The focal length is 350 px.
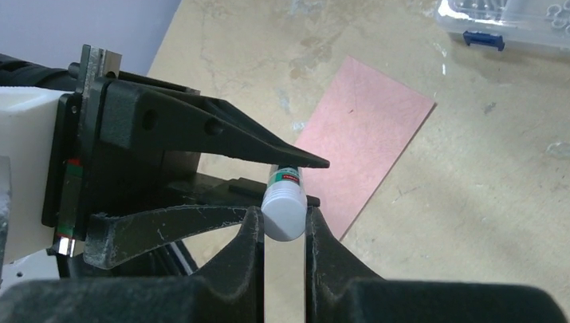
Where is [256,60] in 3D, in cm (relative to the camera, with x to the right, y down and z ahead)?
(-3.7, -13.0, 45.2)

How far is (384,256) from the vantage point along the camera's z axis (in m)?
0.326

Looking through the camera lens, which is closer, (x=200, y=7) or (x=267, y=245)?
(x=267, y=245)

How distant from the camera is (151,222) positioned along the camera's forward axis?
142 millimetres

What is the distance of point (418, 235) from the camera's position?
309 mm

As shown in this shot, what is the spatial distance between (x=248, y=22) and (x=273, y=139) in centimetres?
31.5

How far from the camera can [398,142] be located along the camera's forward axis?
1.073 feet

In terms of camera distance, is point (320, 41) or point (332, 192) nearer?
point (332, 192)

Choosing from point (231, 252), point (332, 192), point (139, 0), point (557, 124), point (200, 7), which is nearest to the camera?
point (231, 252)

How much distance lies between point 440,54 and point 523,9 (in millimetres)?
74

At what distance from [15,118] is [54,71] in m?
0.076

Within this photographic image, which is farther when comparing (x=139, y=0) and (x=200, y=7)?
(x=139, y=0)

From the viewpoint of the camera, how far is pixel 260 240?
12.5 cm

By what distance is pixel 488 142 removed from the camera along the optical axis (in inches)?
11.11

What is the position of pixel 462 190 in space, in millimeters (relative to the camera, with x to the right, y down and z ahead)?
(151, 25, 290)

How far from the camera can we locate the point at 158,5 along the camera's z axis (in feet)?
1.935

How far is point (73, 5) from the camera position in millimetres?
522

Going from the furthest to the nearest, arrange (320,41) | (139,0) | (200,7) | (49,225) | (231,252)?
(139,0), (200,7), (320,41), (49,225), (231,252)

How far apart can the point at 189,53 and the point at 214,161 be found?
18.1 centimetres

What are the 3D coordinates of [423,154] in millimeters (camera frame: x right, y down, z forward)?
(126, -6, 313)

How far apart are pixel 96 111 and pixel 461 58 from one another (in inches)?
11.53

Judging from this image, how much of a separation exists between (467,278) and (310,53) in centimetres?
27.9

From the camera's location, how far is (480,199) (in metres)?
0.282
